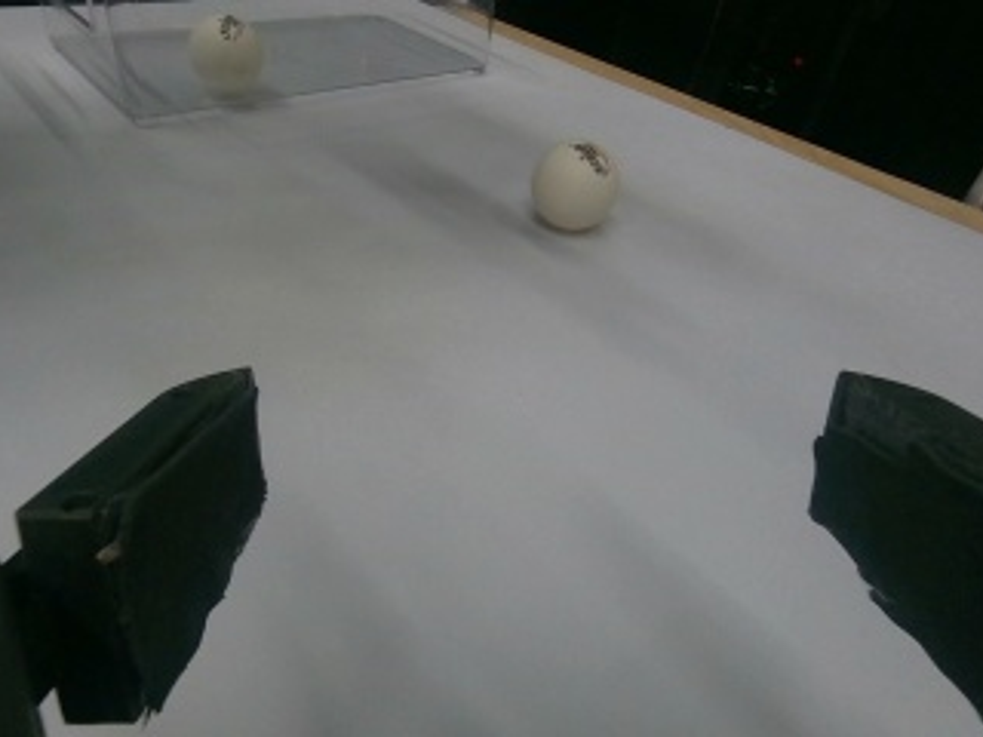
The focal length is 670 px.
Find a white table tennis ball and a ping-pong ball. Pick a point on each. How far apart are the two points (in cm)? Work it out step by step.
White table tennis ball: pixel (228, 53), depth ~ 36.4 cm
Ping-pong ball: pixel (575, 176), depth ~ 28.6 cm
Gap in the image plane ~ 19.9 cm
Depth gap = 36.4 - 28.6 = 7.8 cm
Straight-line distance = sqrt(gap in the image plane**2 + depth gap**2) = sqrt(19.9**2 + 7.8**2) = 21.4 cm
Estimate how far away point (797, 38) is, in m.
1.367
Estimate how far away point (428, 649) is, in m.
0.152
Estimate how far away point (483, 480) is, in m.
0.191
